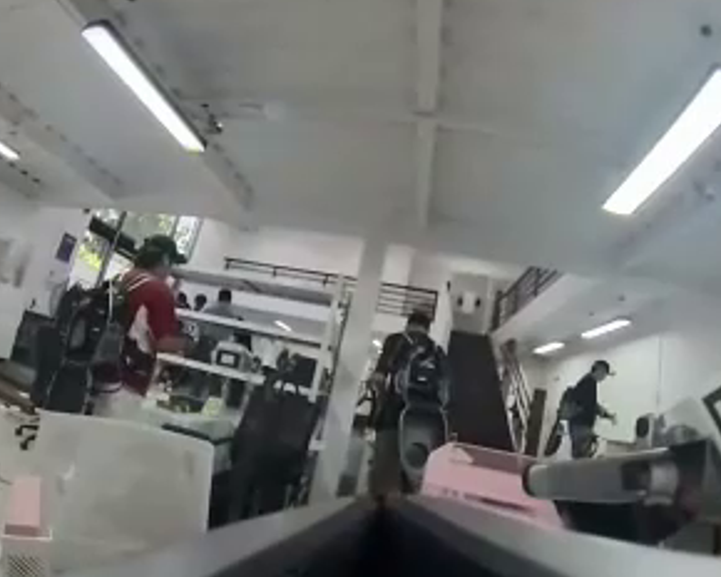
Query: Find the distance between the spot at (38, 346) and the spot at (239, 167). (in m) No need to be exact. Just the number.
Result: 2.4
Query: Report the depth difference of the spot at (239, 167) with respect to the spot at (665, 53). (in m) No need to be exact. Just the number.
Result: 2.1
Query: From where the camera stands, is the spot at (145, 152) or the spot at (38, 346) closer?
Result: spot at (38, 346)
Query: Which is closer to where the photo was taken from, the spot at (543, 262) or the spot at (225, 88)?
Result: spot at (225, 88)
